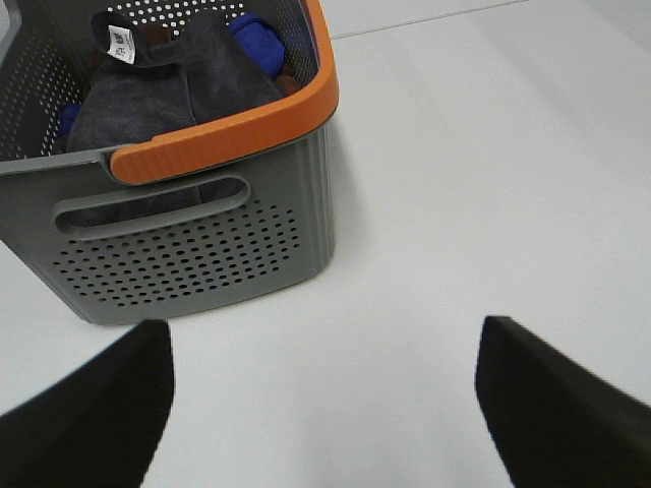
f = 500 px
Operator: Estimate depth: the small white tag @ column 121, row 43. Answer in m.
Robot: 0.482 metres.
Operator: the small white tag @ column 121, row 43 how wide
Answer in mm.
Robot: About 24 millimetres.
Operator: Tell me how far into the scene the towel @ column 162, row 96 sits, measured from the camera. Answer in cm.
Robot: Estimated at 48.6 centimetres.
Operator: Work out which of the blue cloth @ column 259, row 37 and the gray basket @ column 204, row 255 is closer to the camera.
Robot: The gray basket is the nearer one.
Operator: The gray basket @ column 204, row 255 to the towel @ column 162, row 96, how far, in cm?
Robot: roughly 20.0 centimetres
